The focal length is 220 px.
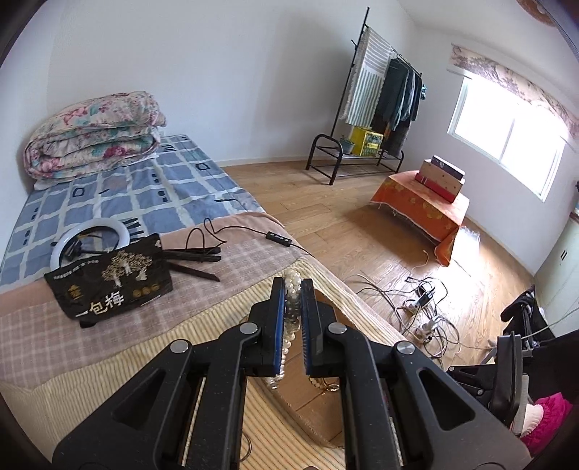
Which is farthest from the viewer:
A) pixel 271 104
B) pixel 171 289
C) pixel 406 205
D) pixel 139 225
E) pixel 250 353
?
pixel 271 104

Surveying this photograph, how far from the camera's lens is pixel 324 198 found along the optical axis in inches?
64.24

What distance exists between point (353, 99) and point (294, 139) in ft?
2.230

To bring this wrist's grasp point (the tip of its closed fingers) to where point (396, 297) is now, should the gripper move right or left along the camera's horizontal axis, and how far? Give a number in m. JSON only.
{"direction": "right", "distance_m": 0.516}

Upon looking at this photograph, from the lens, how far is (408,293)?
998 mm

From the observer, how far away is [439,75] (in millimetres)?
2084

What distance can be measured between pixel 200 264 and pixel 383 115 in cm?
216.0

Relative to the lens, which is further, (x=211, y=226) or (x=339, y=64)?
(x=339, y=64)

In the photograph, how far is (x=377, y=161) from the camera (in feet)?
9.675

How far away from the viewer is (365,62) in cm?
141.8

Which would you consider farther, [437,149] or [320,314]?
[437,149]

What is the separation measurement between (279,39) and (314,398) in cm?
198.1

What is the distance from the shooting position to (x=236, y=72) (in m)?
1.269

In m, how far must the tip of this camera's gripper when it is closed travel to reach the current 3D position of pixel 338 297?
0.378

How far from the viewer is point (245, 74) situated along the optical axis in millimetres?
1318

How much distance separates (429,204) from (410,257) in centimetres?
43.0

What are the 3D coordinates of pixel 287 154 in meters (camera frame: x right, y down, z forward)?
(-0.034, -0.716, 2.070)

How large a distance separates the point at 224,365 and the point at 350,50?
2525 millimetres

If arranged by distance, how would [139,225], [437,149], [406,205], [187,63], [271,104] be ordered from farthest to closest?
1. [437,149]
2. [271,104]
3. [406,205]
4. [187,63]
5. [139,225]

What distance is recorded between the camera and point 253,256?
20.85 inches

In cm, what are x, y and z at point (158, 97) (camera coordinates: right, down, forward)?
(-83.1, -83.1, 104.3)

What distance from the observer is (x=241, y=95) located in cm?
142.3

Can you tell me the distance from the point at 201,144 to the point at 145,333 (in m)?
1.474

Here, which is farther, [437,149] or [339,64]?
[437,149]

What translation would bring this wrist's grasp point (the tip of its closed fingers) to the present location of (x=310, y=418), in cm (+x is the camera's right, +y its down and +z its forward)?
(3.1, 25.9, 12.0)

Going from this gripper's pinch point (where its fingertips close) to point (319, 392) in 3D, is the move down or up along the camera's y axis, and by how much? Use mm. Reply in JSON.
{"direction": "down", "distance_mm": 233}

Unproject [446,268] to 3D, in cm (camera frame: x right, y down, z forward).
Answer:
(107.1, 27.3, 125.3)
